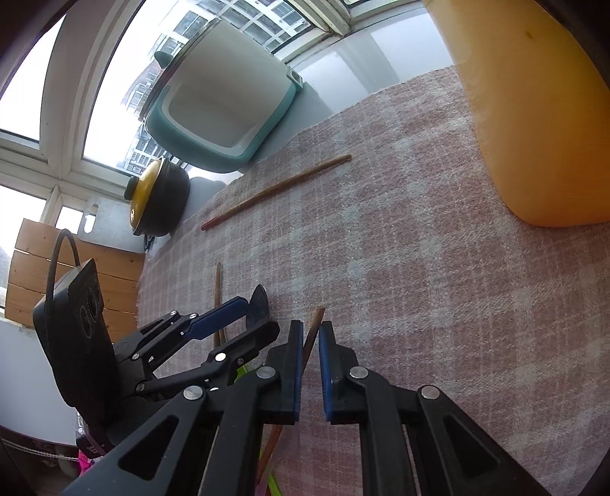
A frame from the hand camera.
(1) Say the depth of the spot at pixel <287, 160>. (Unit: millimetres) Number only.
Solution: 210
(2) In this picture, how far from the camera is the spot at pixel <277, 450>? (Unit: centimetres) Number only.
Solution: 14.8
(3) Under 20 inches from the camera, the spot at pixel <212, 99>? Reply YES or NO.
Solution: YES
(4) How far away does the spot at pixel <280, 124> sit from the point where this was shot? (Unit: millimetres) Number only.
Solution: 243
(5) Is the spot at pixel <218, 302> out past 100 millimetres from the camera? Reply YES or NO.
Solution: YES
